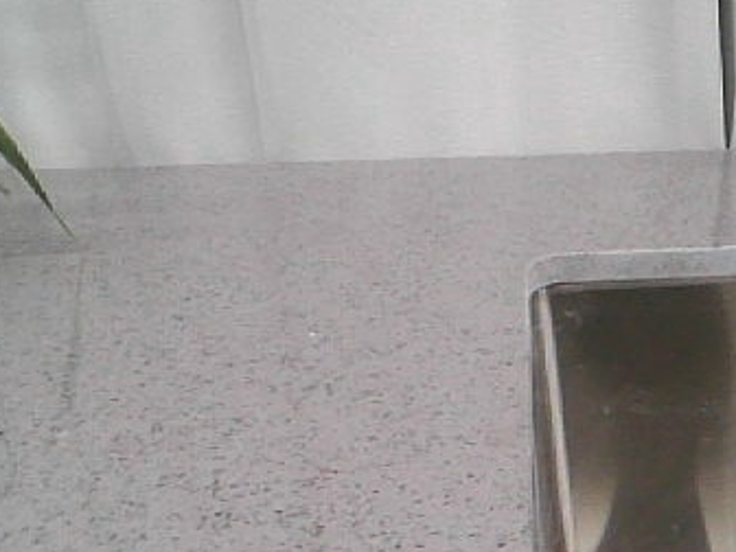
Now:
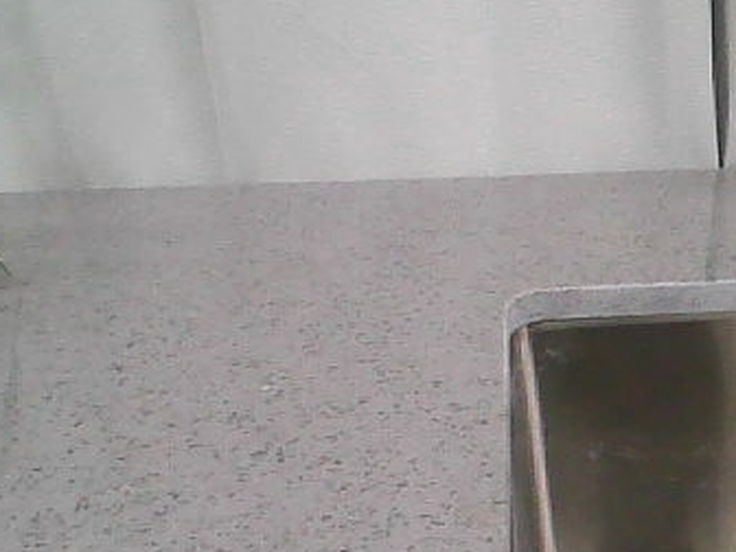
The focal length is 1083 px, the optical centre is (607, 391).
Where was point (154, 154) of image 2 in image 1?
[199, 134]
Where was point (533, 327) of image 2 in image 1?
[551, 289]
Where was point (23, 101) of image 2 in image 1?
[78, 84]
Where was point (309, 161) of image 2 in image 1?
[343, 141]
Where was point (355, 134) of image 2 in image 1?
[386, 116]
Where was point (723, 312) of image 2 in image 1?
[727, 276]
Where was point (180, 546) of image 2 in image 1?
[246, 460]
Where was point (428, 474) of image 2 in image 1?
[460, 404]
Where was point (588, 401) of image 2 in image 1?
[602, 359]
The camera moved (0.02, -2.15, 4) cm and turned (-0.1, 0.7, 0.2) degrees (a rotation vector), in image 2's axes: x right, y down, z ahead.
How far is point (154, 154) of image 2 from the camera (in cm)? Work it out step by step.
Match in image 1: (199, 134)
Lens distortion: small
Corrected for the turn = (199, 134) rotated by (0.1, -0.7, -0.2) degrees = (183, 132)
Shift in x = 183 − 154 = 29 px
Pixels from centre = 183 − 607 = -424 px
Depth = (focal length × move right − pixels from centre × move ahead) / shift = (1083 × 0.02 − (-424) × 4) / 29 = (21.66 − (-1696)) / 29 = 1717.66 / 29 = 59.2 cm
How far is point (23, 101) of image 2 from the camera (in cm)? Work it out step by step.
Match in image 1: (78, 84)
Lens distortion: too large to triangulate
Depth ≈ 57.9 cm
